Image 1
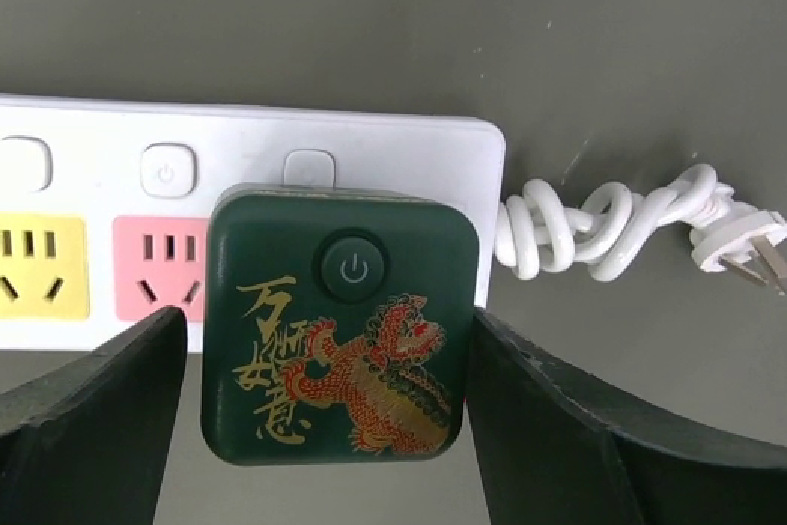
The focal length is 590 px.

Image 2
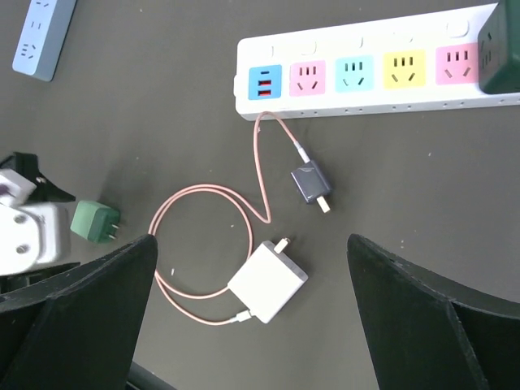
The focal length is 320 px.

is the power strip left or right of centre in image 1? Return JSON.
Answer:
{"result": "left"}
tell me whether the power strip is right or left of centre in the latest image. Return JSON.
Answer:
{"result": "right"}
